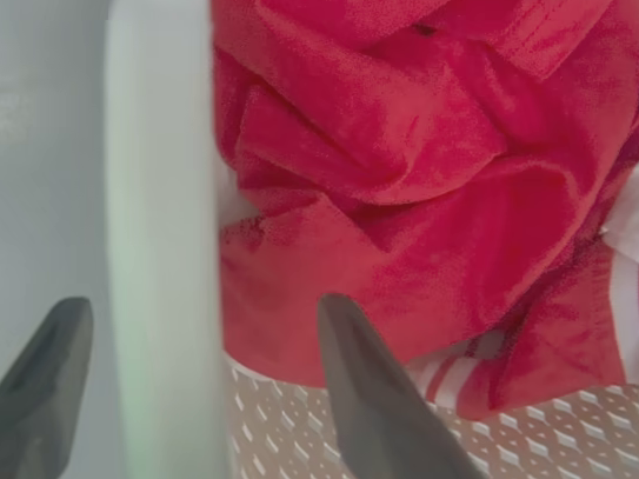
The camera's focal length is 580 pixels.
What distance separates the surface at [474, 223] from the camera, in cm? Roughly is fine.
22 centimetres
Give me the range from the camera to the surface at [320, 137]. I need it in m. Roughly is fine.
0.19 metres
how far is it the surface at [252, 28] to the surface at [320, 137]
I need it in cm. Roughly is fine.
4 centimetres
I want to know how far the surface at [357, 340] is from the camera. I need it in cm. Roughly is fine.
9 centimetres
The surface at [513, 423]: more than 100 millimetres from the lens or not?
Yes
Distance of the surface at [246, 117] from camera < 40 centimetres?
Yes
